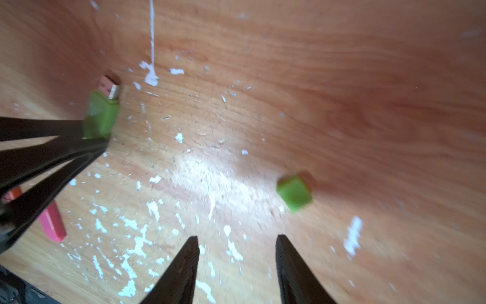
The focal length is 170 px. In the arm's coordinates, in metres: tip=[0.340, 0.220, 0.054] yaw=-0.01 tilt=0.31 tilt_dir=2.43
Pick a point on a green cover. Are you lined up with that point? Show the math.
Green cover: at (295, 193)
Spot straight below the gripper: (250, 207)
Gap right in the picture ≈ 0.031 m
Gap up in the picture ≈ 0.019 m
Picture right, in the arm's axes = (cos(yaw), sin(yaw)) = (cos(-0.01), sin(-0.01)) = (1.000, -0.010)
Picture up, in the arm's axes = (-sin(yaw), cos(yaw)) = (0.010, 1.000)
Move = gap right × picture right + gap up × picture up = 0.031 × (1.000, -0.010) + 0.019 × (0.010, 1.000) = (0.031, 0.019) m
Target = tip + move = (0.340, 0.220) + (0.031, 0.019) = (0.371, 0.239) m
Distance to move = √(0.031² + 0.019²) = 0.036 m
Lined up (within 0.02 m)? 0.036 ≥ 0.02, so no
